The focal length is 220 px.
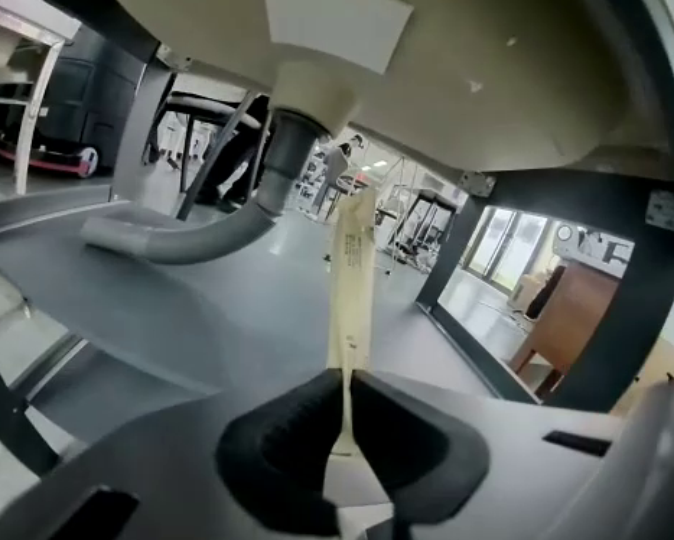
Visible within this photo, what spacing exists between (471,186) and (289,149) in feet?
1.236

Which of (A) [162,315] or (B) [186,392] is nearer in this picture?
(B) [186,392]

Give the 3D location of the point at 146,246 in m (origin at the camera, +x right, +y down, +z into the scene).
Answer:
(-0.176, -0.022, 0.164)

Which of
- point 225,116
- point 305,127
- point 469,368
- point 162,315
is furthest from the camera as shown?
point 225,116

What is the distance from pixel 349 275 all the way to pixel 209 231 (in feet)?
0.460

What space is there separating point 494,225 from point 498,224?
0.107m

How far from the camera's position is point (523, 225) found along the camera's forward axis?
344.2 centimetres

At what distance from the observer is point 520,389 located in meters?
0.205

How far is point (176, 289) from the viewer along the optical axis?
0.166 metres

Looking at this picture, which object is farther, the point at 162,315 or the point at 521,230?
the point at 521,230

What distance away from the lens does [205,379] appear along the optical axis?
113mm

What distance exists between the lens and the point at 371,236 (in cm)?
11.6

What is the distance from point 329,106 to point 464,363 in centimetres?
34.4

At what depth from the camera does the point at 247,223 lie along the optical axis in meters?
0.181

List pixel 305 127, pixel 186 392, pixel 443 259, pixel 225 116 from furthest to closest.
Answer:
pixel 225 116 > pixel 443 259 > pixel 305 127 > pixel 186 392

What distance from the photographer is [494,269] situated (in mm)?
3777

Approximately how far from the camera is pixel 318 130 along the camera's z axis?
0.167m

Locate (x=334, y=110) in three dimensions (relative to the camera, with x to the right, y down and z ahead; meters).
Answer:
(-0.003, -0.135, 0.160)

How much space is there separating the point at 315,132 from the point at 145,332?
0.201m

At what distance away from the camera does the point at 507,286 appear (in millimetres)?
3449

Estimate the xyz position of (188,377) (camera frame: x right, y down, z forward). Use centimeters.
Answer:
(-8.9, 6.4, 10.8)

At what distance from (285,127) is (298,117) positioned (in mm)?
14
